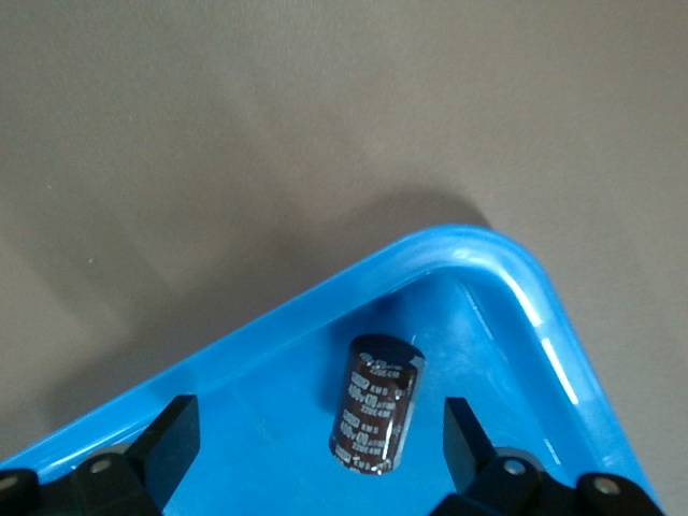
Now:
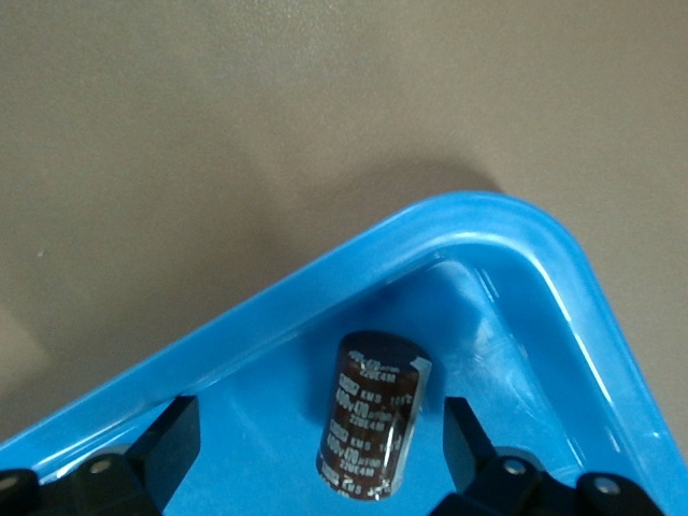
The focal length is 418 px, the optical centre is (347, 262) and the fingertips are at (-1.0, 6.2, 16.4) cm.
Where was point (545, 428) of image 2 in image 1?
[521, 417]
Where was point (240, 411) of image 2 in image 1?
[262, 401]
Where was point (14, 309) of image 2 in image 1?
[68, 306]
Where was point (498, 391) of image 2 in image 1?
[480, 385]
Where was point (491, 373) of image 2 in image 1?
[475, 370]
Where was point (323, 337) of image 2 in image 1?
[335, 338]
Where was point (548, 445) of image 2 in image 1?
[524, 431]
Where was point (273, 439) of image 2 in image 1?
[292, 425]
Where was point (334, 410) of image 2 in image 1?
[346, 401]
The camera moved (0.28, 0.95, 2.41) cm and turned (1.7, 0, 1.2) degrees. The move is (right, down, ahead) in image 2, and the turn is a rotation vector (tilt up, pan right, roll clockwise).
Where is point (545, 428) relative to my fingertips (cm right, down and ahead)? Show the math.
Match in image 1: (521, 417)
Lens distortion: small
Without the rotation = (521, 417) rotated by (-1.7, 0, -1.2) degrees = (526, 428)
Shift in x = 526 - 545 = -19 px
Pixels from centre = 526 - 347 = 179 px
Depth = (focal length * move right - pixels from centre * move ahead) / shift = (418 * 0.28 - 179 * 2.41) / (-19) = (117.04 - 431.39) / (-19) = -314.35 / (-19) = 16.5 cm
Right of the camera = (x - centre x) * depth / focal length = (545 - 347) * 16.5 / 418 = 7.8 cm
Down from the camera = (y - centre y) * depth / focal length = (428 - 262) * 16.5 / 418 = 6.6 cm
From the fingertips = (right, down, depth) - fingertips = (7.8, 6.6, 16.5) - (-1.0, 6.2, 16.4) = (8.8, 0.4, 0.1) cm
Would closing now pinch that exact spot? no
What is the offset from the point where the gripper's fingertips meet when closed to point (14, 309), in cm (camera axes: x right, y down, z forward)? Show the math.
Match in image 1: (68, 306)
Lens distortion: small
Without the rotation = (68, 306) rotated by (-1.7, 0, -1.2) degrees = (68, 324)
Shift in x = 68 - 14 = 54 px
Pixels from centre = 68 - 347 = -279 px
Depth = (focal length * move right - pixels from centre * move ahead) / shift = (418 * 0.28 - (-279) * 2.41) / 54 = (117.04 - (-672.39)) / 54 = 789.43 / 54 = 14.6 cm
Right of the camera ≈ -11.8 cm
Down from the camera ≈ 1.6 cm
From the fingertips = (right, down, depth) - fingertips = (-11.8, 1.6, 14.6) - (-1.0, 6.2, 16.4) = (-10.8, -4.6, -1.8) cm
Would closing now pinch that exact spot? no
